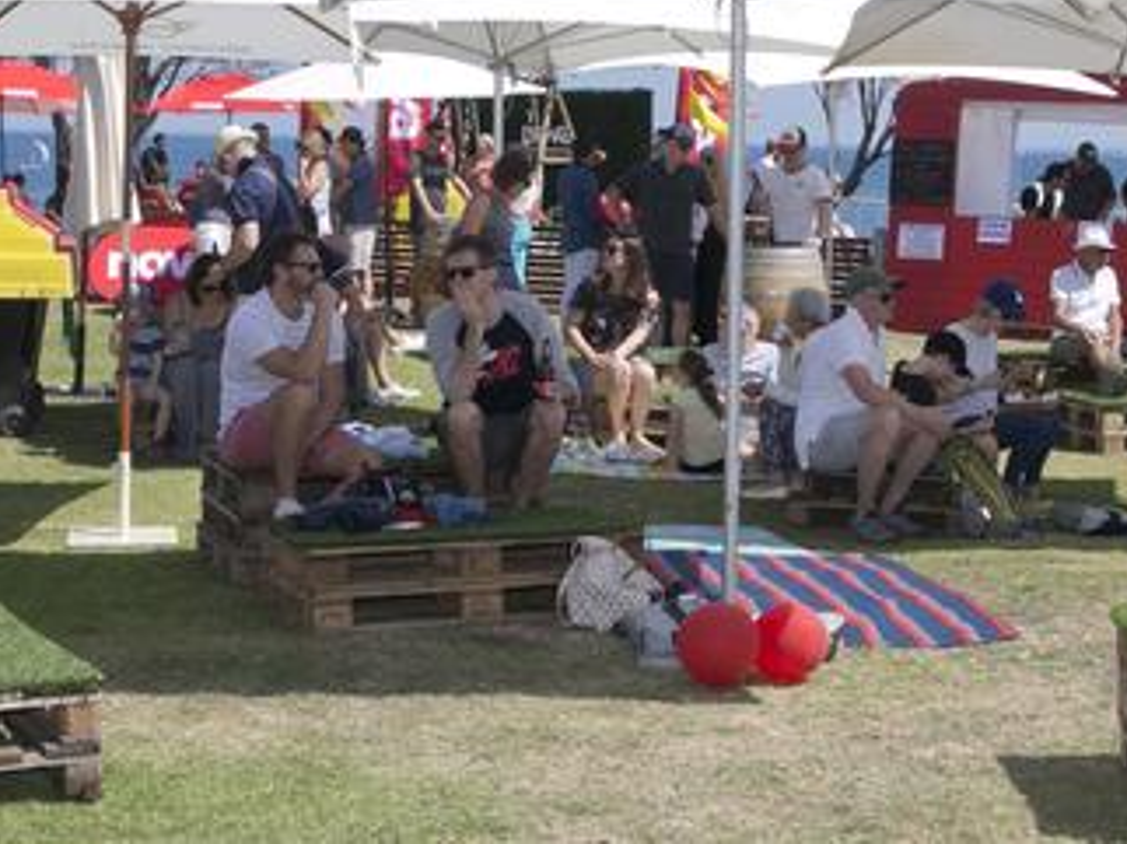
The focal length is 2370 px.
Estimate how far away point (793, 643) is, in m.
7.445
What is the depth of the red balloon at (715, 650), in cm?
735.9
